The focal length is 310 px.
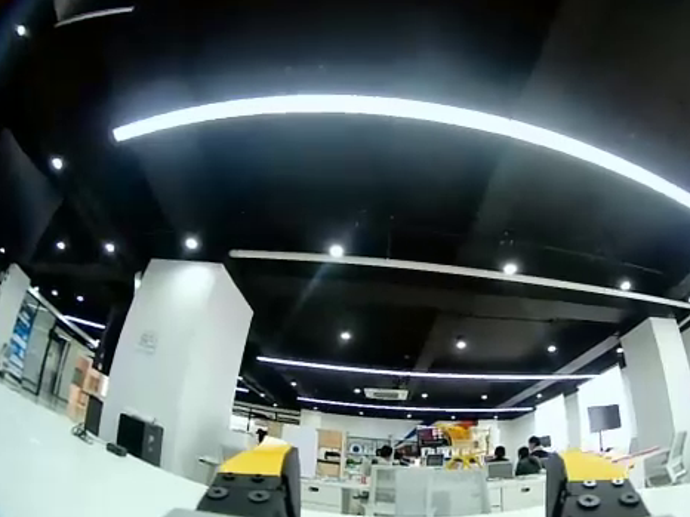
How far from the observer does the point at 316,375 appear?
550.6 cm

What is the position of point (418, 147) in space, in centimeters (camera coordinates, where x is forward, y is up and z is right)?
(235.8, 90.2, 54.5)

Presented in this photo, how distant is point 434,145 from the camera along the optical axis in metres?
2.308

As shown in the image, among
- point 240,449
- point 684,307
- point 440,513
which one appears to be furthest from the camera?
point 684,307

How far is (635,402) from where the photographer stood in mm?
2501

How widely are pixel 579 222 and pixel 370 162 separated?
212.6 cm

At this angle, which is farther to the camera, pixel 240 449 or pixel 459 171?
pixel 459 171

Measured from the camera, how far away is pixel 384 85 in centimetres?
199.3

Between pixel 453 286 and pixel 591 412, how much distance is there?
251.3 cm

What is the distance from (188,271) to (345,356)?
3.376 metres

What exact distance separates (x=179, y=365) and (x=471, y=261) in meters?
3.161

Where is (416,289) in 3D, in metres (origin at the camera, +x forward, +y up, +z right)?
(3.644, -0.368, 0.853)

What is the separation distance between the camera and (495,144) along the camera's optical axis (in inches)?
84.49

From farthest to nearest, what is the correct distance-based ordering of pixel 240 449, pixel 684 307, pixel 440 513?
1. pixel 684 307
2. pixel 240 449
3. pixel 440 513

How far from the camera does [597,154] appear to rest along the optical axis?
4.677 feet

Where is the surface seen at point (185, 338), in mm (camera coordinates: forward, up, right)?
(2568, -659, -1511)

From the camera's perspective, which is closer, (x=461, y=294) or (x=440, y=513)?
(x=440, y=513)

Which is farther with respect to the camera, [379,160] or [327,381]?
[327,381]

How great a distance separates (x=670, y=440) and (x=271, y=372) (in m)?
6.645

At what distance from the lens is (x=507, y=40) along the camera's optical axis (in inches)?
57.81

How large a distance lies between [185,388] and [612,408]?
4.918 m

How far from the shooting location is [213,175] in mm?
2881

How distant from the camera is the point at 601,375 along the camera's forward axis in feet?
14.851
